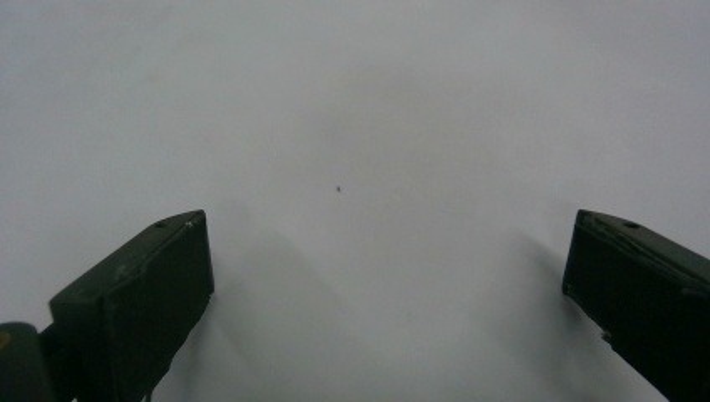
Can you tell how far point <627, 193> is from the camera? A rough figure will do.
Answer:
11 cm.
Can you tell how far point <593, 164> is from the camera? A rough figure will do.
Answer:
12 cm.
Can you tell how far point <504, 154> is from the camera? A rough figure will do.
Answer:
12 cm.
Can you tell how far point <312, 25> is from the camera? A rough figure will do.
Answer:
15 cm.
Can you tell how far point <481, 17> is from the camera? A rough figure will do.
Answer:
15 cm.
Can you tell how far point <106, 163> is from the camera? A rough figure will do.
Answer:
12 cm.
